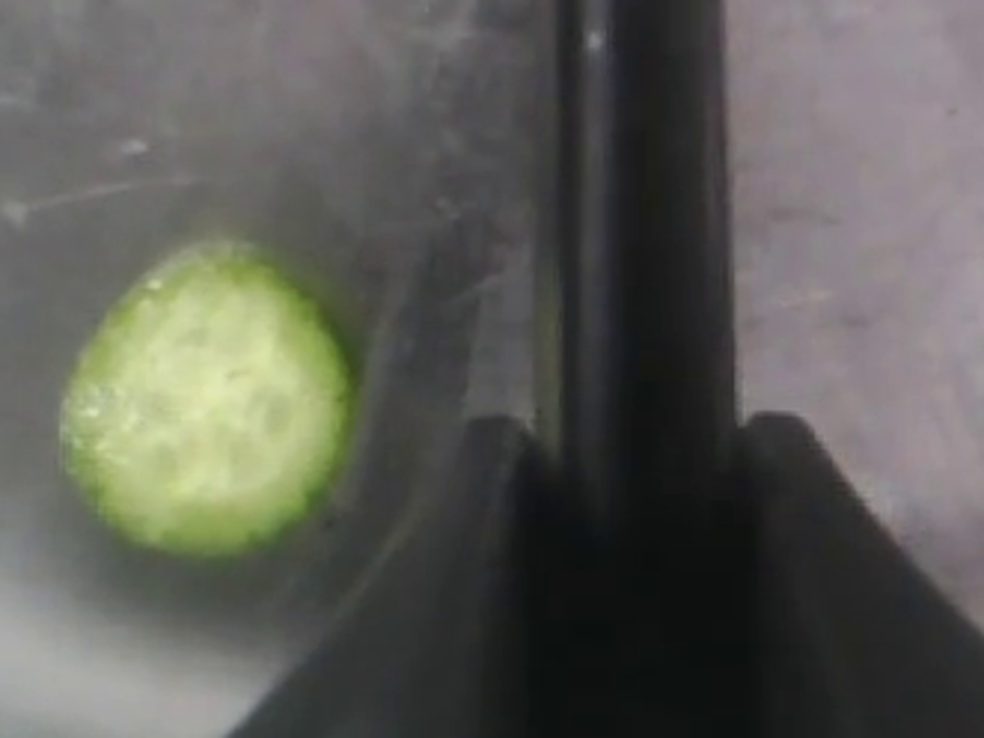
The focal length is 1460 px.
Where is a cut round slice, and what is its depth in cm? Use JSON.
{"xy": [206, 397], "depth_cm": 12.8}
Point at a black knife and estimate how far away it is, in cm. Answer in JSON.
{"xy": [631, 19], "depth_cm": 10.9}
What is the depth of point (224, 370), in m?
0.128
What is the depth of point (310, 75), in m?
0.130
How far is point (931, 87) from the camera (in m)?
0.135
